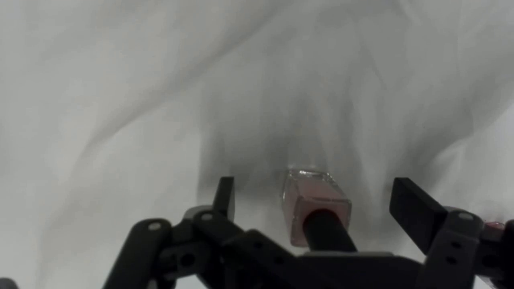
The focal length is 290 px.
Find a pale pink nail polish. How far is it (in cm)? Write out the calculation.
Location: (311, 193)
Endpoints: (283, 211), (346, 196)
Apparent size = √((346 - 283)² + (211 - 196)²) = 65 px
Real size ≈ 3.6 cm
Depth = focal length × real size / apparent size = 290 × 3.6 / 65 = 16.1 cm
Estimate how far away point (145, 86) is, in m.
0.163
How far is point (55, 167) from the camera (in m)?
0.172
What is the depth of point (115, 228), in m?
0.182
